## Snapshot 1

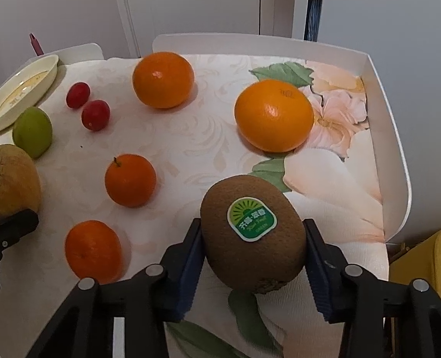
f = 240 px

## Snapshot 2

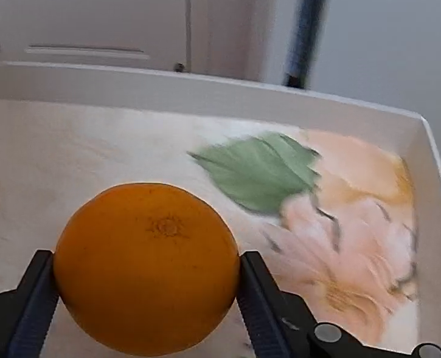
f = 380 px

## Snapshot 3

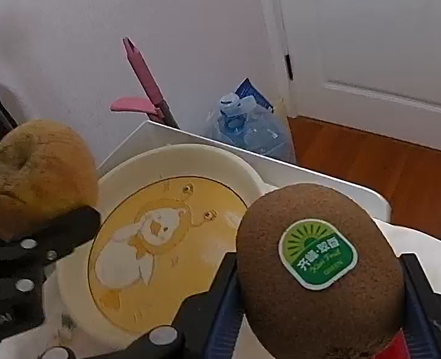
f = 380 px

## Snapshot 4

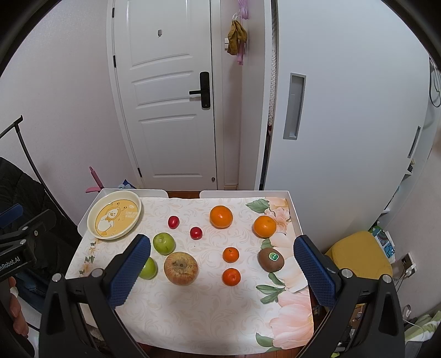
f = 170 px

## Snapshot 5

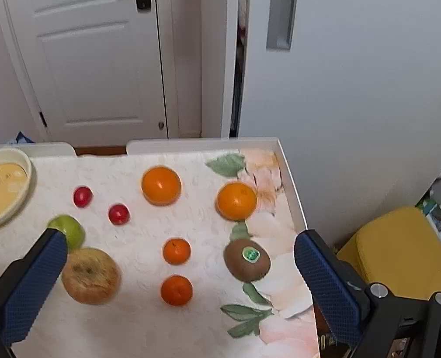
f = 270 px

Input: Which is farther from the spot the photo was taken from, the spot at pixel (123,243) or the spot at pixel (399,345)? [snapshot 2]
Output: The spot at pixel (399,345).
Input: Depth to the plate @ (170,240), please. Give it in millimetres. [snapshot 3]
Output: 332 mm.
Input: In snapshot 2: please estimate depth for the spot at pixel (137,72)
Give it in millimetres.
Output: 194 mm.
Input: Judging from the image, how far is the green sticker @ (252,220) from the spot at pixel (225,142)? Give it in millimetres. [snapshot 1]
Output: 101 mm.
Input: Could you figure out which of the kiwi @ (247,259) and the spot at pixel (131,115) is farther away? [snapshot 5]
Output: The spot at pixel (131,115).
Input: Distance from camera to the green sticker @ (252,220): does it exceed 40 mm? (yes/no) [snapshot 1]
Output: Yes.
